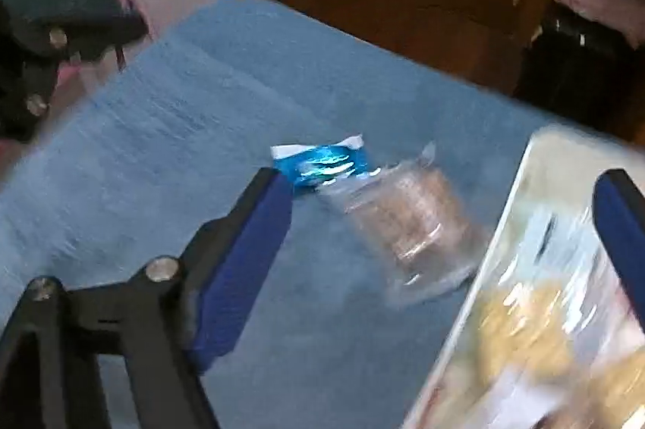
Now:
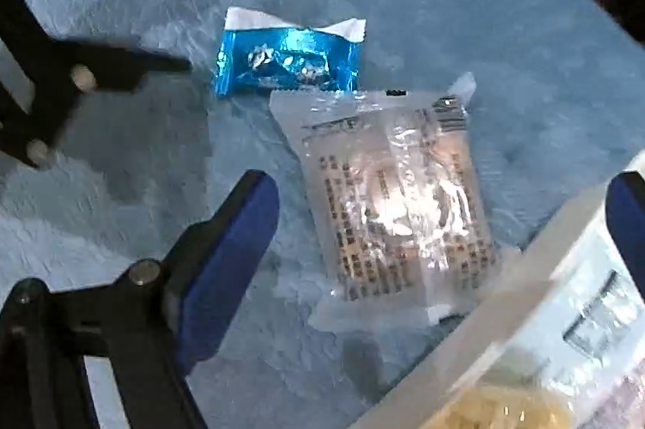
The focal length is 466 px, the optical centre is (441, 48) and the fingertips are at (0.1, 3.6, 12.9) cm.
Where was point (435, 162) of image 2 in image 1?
[428, 193]
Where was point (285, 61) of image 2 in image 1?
[320, 167]
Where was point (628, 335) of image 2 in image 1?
[579, 249]
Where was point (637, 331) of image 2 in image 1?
[583, 245]
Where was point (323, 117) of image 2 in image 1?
[355, 189]
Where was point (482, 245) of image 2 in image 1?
[471, 229]
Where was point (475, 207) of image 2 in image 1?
[459, 210]
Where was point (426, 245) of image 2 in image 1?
[439, 240]
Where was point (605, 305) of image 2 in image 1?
[554, 236]
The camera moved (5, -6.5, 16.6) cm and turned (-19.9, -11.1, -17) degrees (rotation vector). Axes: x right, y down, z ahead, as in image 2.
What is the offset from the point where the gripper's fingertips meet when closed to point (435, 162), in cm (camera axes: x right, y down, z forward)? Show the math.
Same point in image 1: (428, 193)
Lens distortion: small
Corrected for the turn = (428, 193) rotated by (19.9, 11.1, 17) degrees = (500, 32)
Shift in y = 32 - 162 = -130 px
Pixels from centre = 32 - 48 = -16 px
Depth = (focal length * move down - pixels from centre * move ahead) / shift = (466 * (-6.5) - (-16) * 16.6) / (-130) = (-3029 - (-265.6)) / (-130) = -2763.4 / (-130) = 21.3 cm
Right of the camera = (x - centre x) * depth / focal length = (435 - 441) * 21.3 / 466 = -0.3 cm
Down from the camera = (y - centre y) * depth / focal length = (162 - 48) * 21.3 / 466 = 5.2 cm
Offset = (right, down, depth) - fingertips = (-0.3, 5.2, 21.3) - (0.1, 3.6, 12.9) = (-0.4, 1.6, 8.4) cm
Would closing now pinch that exact spot? no
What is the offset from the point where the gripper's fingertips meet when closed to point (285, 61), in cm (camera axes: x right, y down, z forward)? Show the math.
Same point in image 1: (320, 167)
Lens distortion: small
Corrected for the turn = (320, 167) rotated by (19.9, 11.1, 17) degrees = (409, -22)
Shift in x = 409 - 285 = 124 px
Pixels from centre = 409 - 441 = -32 px
Depth = (focal length * move right - pixels from centre * move ahead) / shift = (466 * 5 - (-32) * 16.6) / 124 = (2330 - (-531.2)) / 124 = 2861.2 / 124 = 23.1 cm
Right of the camera ≈ -8.1 cm
Down from the camera ≈ 0.7 cm
Offset = (right, down, depth) - fingertips = (-8.1, 0.7, 23.1) - (0.1, 3.6, 12.9) = (-8.2, -2.9, 10.2) cm
Would closing now pinch that exact spot? no
